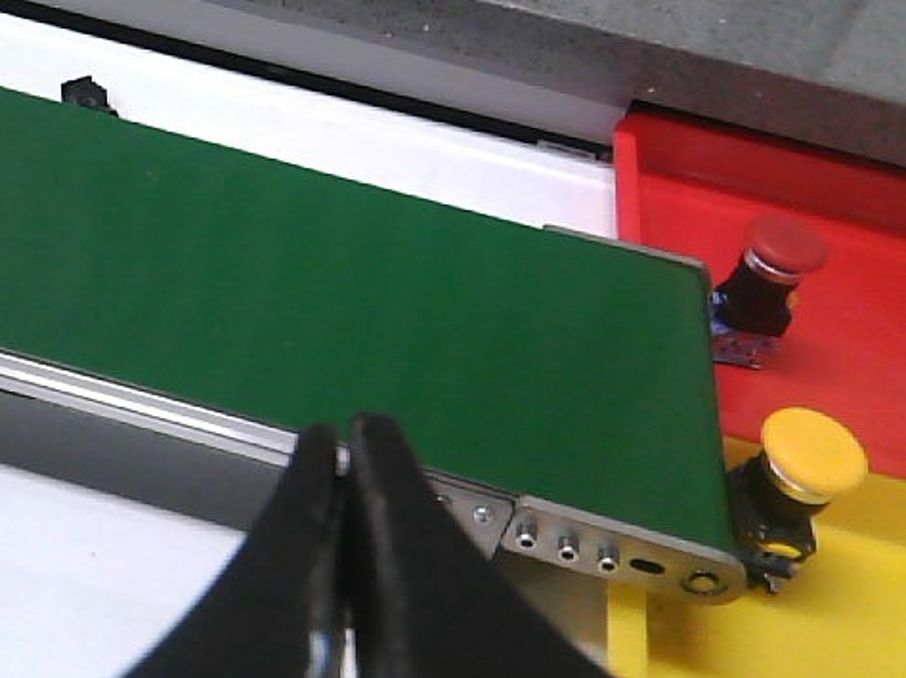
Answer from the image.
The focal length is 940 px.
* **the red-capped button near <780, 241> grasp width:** 1.4 in
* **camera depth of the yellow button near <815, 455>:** 13.7 in
